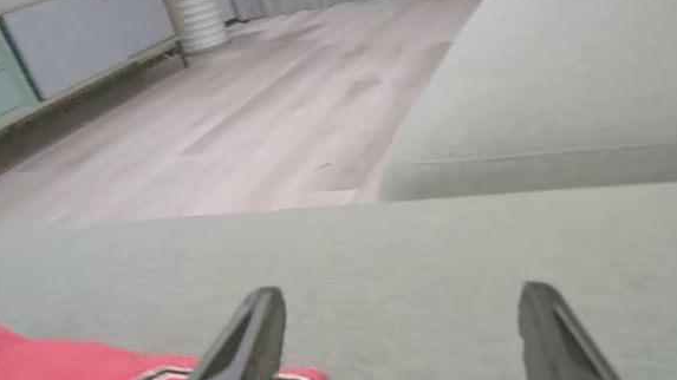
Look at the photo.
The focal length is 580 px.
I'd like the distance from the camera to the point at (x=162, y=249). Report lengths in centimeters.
42.1 centimeters

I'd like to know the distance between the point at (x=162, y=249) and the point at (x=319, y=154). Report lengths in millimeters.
1156 millimeters

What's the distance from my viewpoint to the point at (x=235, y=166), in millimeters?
1646 millimeters

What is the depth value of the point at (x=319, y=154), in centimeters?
156.7 centimeters

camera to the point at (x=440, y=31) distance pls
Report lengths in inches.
97.8 inches

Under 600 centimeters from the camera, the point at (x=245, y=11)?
yes

